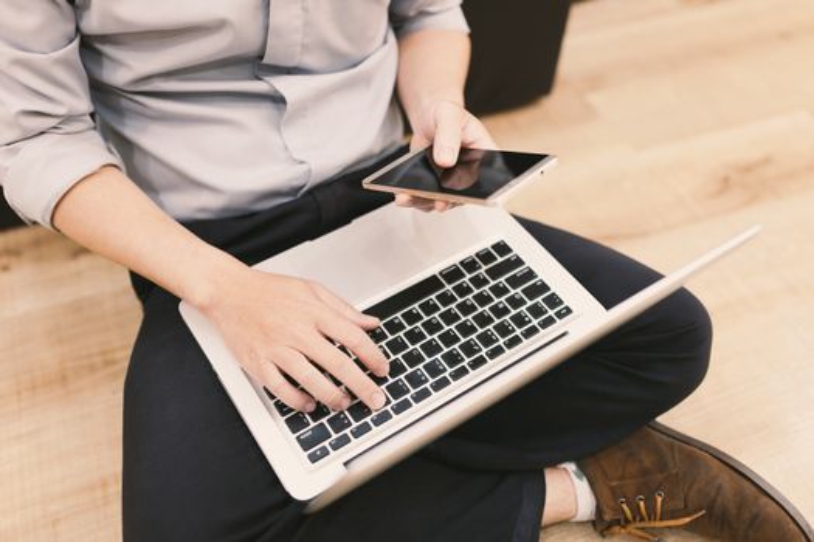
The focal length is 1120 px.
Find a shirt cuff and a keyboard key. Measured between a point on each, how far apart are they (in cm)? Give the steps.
Shirt cuff: at (434, 22), depth ≈ 116.5 cm
Keyboard key: at (407, 298), depth ≈ 101.3 cm
Offset across the image ≈ 28.5 cm
Depth offset = 116.5 − 101.3 = 15.2 cm
Total distance = √(offset across the image² + depth offset²) = √(28.5² + 15.2²) = 32.3 cm
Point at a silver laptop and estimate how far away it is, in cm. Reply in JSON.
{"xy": [427, 335], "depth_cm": 99.4}
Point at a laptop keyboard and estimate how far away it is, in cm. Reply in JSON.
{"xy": [434, 343], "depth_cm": 98.9}
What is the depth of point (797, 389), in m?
1.283
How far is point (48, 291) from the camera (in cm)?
140.9
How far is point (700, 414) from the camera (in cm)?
126.2
